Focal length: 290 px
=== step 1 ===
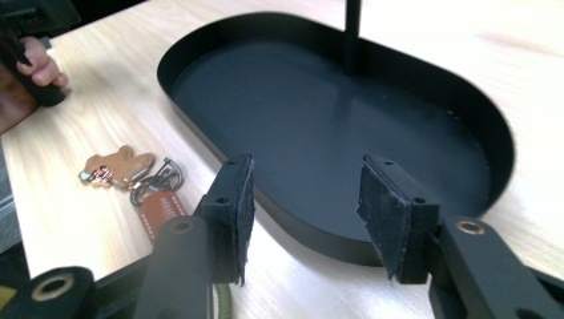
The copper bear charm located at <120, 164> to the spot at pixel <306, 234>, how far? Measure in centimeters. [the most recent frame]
15.9
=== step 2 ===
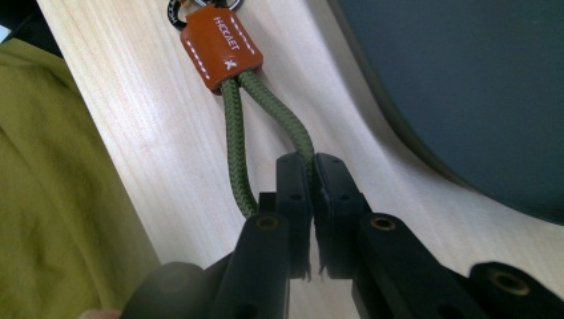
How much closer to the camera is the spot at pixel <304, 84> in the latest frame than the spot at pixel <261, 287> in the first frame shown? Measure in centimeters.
2.3
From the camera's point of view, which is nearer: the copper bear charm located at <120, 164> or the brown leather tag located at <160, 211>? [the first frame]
brown leather tag
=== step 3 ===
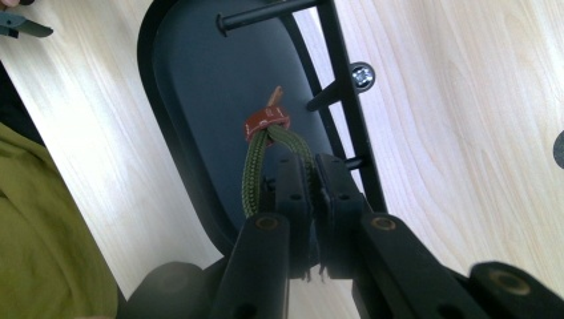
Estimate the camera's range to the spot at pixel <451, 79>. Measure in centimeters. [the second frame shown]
11.6
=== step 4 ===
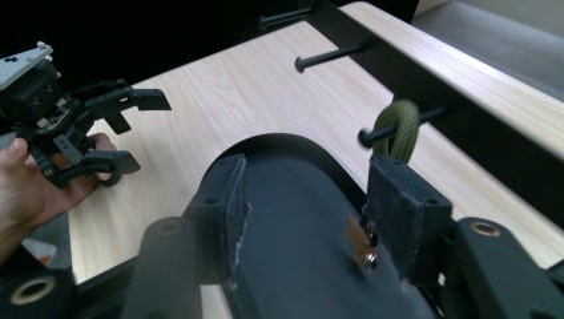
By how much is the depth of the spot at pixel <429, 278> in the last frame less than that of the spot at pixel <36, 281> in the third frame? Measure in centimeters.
27.3
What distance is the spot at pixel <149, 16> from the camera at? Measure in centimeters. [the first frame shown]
42.7
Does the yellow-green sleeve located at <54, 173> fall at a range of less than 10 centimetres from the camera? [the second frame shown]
nope
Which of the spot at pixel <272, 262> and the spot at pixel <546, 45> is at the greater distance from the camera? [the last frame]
spot at pixel <546, 45>
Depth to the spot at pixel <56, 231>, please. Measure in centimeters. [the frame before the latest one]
34.4
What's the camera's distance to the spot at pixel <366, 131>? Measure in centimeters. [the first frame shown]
21.4
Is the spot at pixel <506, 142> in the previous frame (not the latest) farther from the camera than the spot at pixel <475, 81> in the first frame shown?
yep
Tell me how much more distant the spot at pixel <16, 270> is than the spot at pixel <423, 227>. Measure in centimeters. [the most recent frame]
35.2
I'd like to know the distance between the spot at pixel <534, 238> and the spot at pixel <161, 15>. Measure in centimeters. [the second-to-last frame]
45.4
